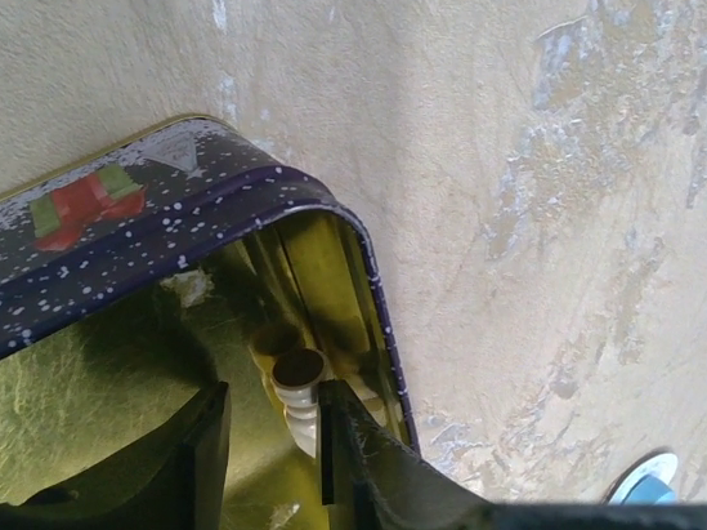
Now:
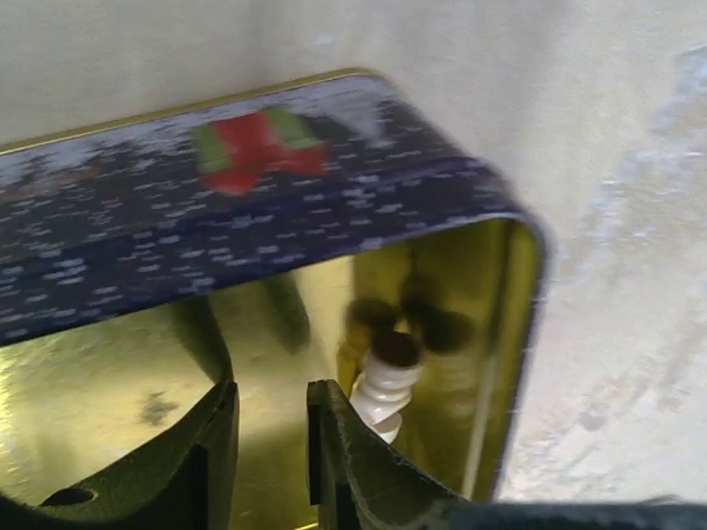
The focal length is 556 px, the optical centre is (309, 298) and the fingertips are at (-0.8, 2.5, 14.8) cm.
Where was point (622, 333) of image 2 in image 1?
[566, 296]
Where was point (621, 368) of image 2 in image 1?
[575, 330]
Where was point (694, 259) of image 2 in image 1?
[607, 214]
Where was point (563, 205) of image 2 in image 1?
[477, 188]
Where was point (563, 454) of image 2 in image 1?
[548, 427]
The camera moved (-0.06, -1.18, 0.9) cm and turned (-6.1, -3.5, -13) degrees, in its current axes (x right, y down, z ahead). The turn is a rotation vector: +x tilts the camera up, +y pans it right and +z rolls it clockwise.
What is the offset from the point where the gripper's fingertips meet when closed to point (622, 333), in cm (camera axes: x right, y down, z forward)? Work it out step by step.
In image 1: (566, 296)
Lens distortion: small
With the camera's turn undone = (566, 296) rotated by (6.1, 3.5, 13) degrees = (609, 300)
Disparity in y = 300 - 333 = -33 px
Pixels from centre = 300 - 298 = 2 px
Depth = (focal length · move down - pixels from centre · move ahead) / disparity = (556 · (-1.18) - 2 · 0.9) / (-33) = (-656.08 - 1.8) / (-33) = -657.88 / (-33) = 19.9 cm
Right of the camera = (x - centre x) · depth / focal length = (622 - 309) · 19.9 / 556 = 11.2 cm
Down from the camera = (y - centre y) · depth / focal length = (333 - 298) · 19.9 / 556 = 1.3 cm
From the fingertips = (right, down, depth) - fingertips = (11.2, 1.3, 19.9) - (-0.8, 2.5, 14.8) = (12.0, -1.2, 5.1) cm
If I closed now, would that point be between the fingertips? no
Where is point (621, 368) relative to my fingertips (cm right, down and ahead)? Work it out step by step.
In image 1: (575, 330)
Lens distortion: small
With the camera's turn undone = (575, 330) rotated by (6.1, 3.5, 13) degrees = (608, 336)
Disparity in y = 336 - 368 = -32 px
Pixels from centre = 336 - 298 = 38 px
Depth = (focal length · move down - pixels from centre · move ahead) / disparity = (556 · (-1.18) - 38 · 0.9) / (-32) = (-656.08 - 34.2) / (-32) = -690.28 / (-32) = 21.6 cm
Right of the camera = (x - centre x) · depth / focal length = (621 - 309) · 21.6 / 556 = 12.1 cm
Down from the camera = (y - centre y) · depth / focal length = (368 - 298) · 21.6 / 556 = 2.7 cm
From the fingertips = (right, down, depth) - fingertips = (12.1, 2.7, 21.6) - (-0.8, 2.5, 14.8) = (12.9, 0.2, 6.8) cm
If I closed now, would that point be between the fingertips? no
